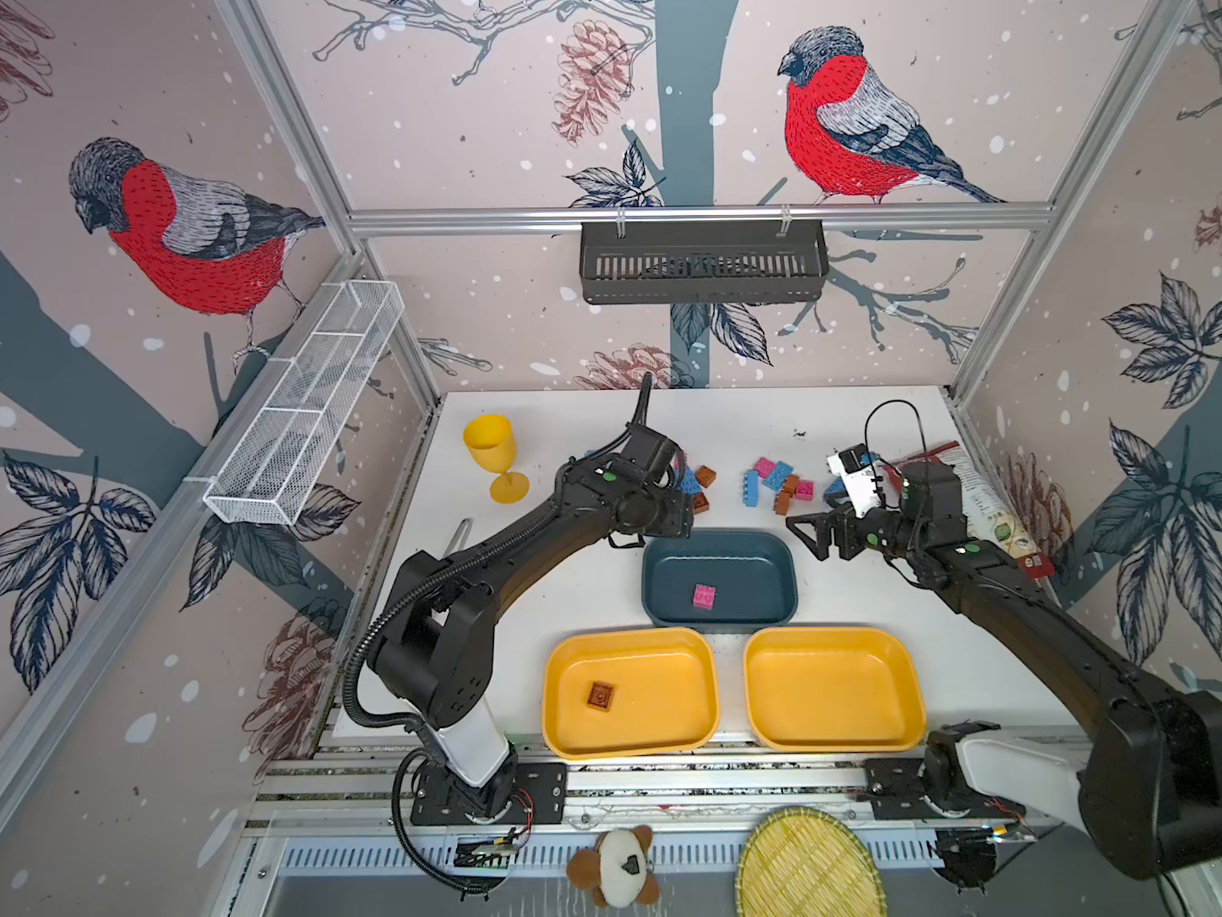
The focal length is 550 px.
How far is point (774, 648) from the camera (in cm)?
86.6
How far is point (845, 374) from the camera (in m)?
1.275
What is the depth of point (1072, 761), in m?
0.509
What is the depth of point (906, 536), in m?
0.696
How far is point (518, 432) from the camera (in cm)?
115.0
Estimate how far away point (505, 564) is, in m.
0.503
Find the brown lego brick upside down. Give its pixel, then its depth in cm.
(599, 695), 81.2 cm
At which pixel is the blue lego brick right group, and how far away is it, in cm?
(780, 471), 110.6 cm
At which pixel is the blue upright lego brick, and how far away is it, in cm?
(751, 487), 106.2 cm
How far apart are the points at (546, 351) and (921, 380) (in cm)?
84.7
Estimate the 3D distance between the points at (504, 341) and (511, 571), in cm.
78.5
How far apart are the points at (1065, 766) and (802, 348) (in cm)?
88.0
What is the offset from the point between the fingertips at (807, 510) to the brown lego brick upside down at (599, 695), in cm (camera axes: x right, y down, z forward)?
-31.1, 26.8, -2.8
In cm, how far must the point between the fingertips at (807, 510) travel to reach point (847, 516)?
10.8
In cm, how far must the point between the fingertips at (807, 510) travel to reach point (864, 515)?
10.9
